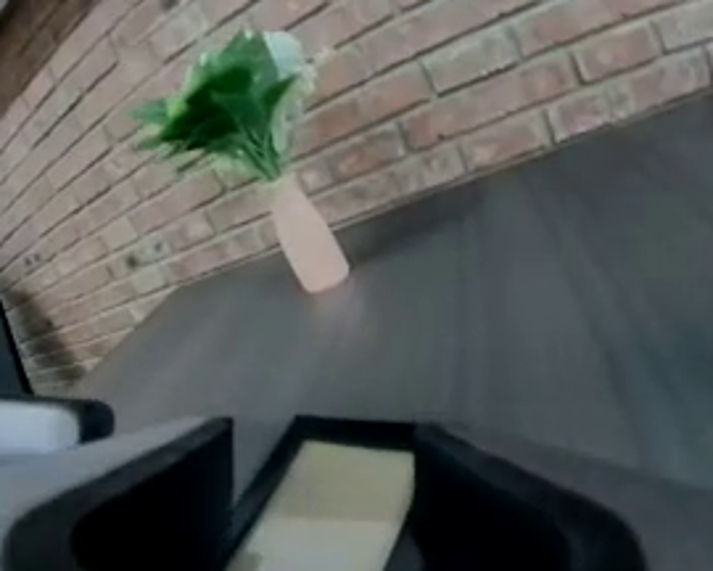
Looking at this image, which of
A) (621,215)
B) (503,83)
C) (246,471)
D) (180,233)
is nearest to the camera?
(246,471)

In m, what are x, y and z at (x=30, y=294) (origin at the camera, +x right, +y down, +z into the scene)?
(-0.944, 0.052, 0.961)

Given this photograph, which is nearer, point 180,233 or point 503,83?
point 503,83

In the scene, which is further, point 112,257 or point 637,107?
point 112,257

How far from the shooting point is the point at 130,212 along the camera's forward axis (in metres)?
0.708

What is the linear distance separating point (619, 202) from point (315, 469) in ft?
1.038

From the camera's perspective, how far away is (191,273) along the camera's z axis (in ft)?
2.460

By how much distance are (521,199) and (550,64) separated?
0.200 metres

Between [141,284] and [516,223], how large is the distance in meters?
0.760

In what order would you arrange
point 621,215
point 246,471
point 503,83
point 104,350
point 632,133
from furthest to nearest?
point 104,350, point 503,83, point 632,133, point 621,215, point 246,471

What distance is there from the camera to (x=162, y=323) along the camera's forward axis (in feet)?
2.001

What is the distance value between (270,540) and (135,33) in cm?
70.4

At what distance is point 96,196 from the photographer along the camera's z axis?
0.711 metres

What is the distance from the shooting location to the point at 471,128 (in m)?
0.500

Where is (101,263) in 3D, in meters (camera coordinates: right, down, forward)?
(-0.574, -0.040, 0.803)

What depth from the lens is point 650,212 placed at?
274mm

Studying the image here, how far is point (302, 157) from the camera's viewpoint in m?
0.575

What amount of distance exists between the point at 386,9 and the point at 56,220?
840 mm

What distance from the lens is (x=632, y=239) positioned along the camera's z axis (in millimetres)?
262

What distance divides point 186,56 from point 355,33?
0.272 meters

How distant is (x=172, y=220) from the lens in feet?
2.274

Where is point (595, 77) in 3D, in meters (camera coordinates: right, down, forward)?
(0.310, -0.255, 0.428)
